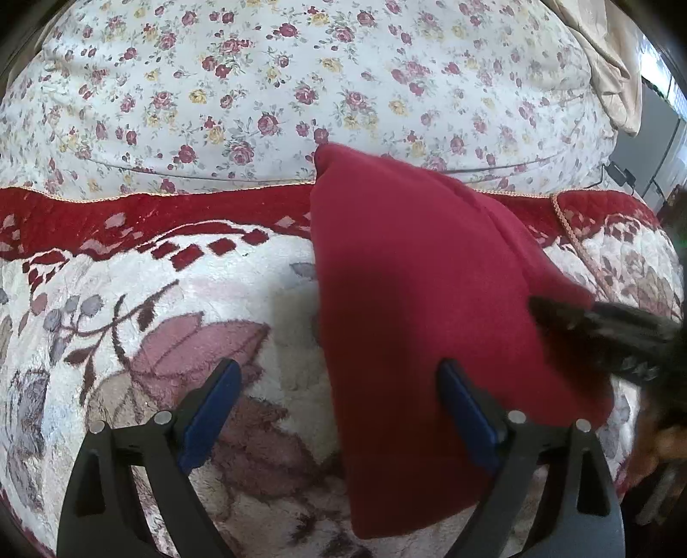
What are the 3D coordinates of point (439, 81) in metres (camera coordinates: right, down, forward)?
(0.147, -0.303, 0.280)

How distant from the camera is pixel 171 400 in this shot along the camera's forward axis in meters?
0.117

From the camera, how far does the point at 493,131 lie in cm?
31.4

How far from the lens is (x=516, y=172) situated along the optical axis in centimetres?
34.8

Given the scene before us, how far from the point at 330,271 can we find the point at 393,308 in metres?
0.042

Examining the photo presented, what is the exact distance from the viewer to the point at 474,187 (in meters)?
0.354

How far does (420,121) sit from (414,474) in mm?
376

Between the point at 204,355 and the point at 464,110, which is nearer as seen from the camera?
the point at 204,355

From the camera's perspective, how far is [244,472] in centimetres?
10.1

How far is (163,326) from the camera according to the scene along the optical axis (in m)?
0.147

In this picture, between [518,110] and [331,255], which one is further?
[518,110]

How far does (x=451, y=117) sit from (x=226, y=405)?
412mm

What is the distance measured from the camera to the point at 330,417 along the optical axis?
12.5 centimetres

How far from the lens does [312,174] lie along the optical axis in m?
0.313

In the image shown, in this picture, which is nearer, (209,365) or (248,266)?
(209,365)

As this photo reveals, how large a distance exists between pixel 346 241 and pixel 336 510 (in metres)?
0.146

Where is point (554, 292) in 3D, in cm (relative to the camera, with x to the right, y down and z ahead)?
(15.8, 0.3, 14.8)
